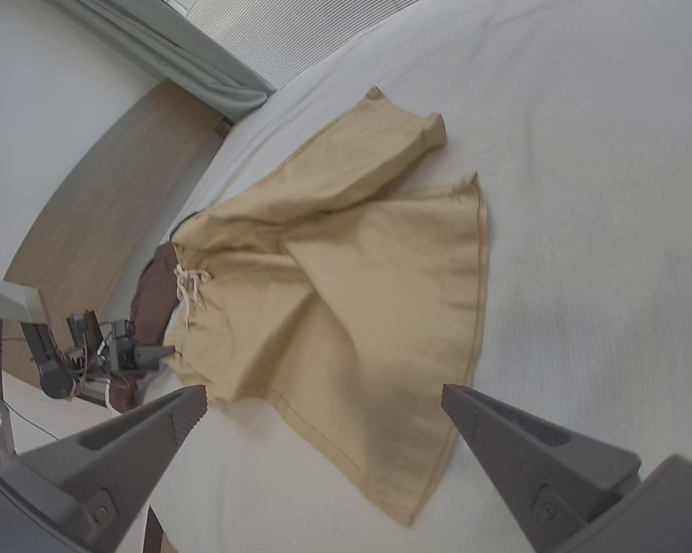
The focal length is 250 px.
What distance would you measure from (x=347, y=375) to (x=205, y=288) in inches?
11.39

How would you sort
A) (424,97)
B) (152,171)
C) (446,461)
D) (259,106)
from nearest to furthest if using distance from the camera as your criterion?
(446,461) < (424,97) < (152,171) < (259,106)

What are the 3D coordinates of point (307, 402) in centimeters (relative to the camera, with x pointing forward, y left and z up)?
(18.2, 2.8, -9.6)

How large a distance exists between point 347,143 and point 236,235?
19.6 centimetres

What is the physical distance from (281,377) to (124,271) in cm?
95.1

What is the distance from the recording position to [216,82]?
91.9 centimetres

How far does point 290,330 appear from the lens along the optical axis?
0.698ft

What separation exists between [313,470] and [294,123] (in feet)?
2.06

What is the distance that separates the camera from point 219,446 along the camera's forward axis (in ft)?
0.69

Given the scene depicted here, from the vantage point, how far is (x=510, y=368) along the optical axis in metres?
0.12

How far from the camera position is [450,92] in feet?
0.81

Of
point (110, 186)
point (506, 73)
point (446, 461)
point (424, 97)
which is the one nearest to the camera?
point (446, 461)

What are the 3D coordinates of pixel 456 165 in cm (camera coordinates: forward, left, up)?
(19.7, -9.5, 9.3)

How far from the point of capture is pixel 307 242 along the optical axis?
243 mm

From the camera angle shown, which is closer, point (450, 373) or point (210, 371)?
point (450, 373)

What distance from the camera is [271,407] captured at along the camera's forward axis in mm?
199

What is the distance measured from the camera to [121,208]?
74.8 centimetres

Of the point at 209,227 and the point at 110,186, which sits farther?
the point at 110,186

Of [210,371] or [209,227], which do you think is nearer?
[210,371]

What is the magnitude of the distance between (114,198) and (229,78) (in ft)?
2.52

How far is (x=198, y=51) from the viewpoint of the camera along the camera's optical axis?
31.04 inches

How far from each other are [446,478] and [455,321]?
0.09 metres

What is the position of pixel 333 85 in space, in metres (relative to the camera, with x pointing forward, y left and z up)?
(0.528, 0.023, 0.468)
